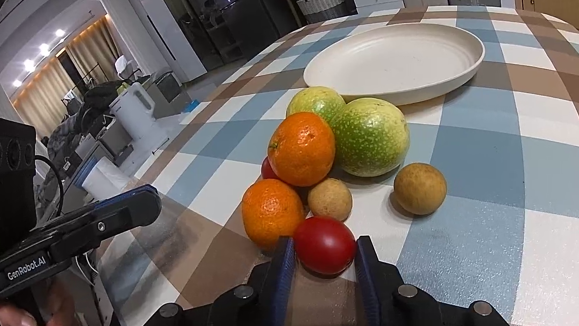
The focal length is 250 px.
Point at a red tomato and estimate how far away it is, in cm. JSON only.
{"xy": [324, 247], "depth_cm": 11.4}
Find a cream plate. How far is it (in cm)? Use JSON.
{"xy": [435, 89], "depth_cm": 17.1}
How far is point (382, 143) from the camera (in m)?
0.136
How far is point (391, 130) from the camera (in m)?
0.136
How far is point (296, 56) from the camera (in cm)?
41.6
